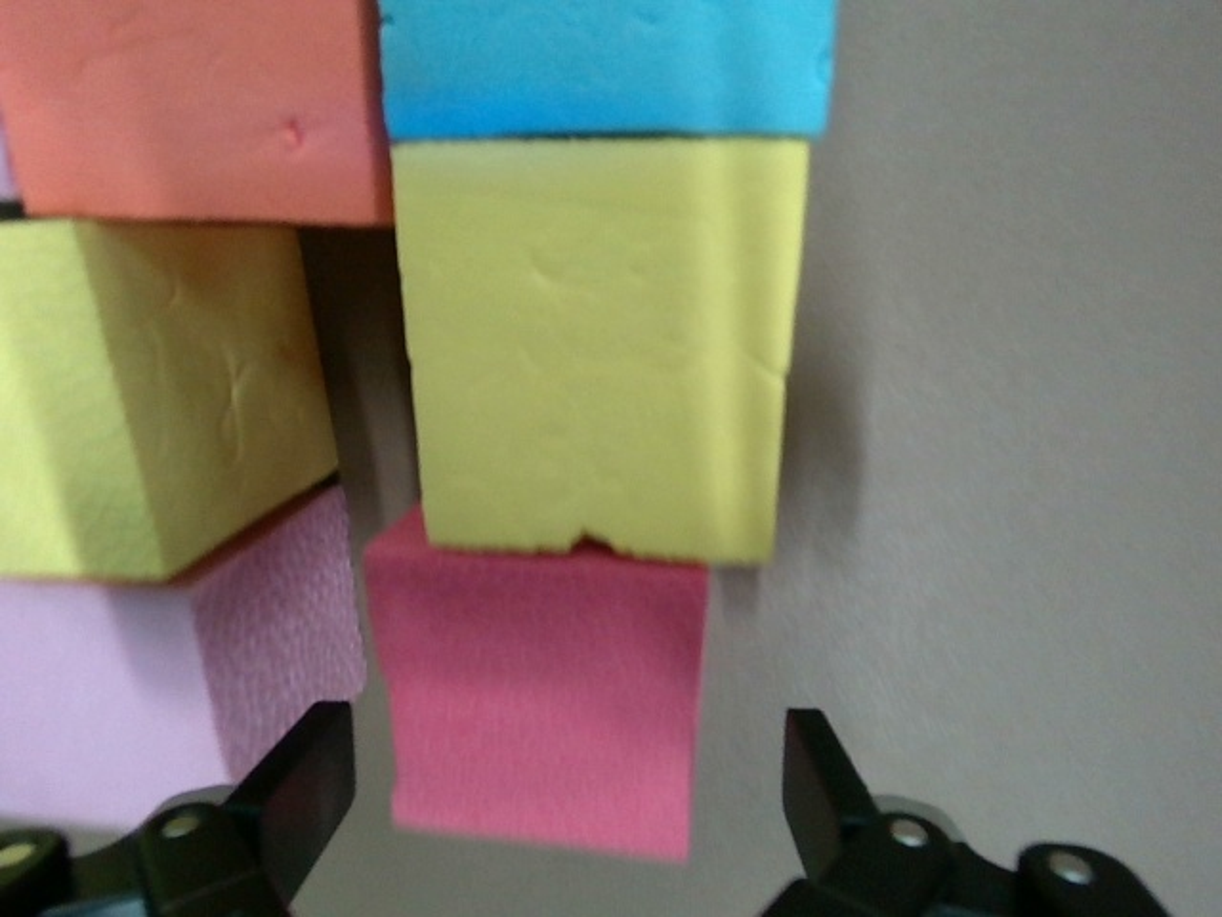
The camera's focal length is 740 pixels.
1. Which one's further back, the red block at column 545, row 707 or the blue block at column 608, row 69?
That would be the red block.
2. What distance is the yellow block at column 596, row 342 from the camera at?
The camera is 10.8 centimeters from the yellow block at column 596, row 342.
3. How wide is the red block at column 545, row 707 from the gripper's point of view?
I'd put it at 5.6 centimeters.
